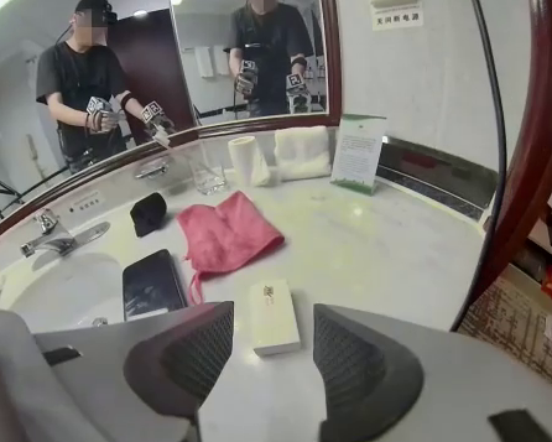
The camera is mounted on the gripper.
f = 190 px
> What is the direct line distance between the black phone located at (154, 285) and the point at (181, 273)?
4.1 cm
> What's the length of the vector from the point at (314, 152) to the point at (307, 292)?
32.3 cm
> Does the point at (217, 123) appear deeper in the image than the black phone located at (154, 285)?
yep
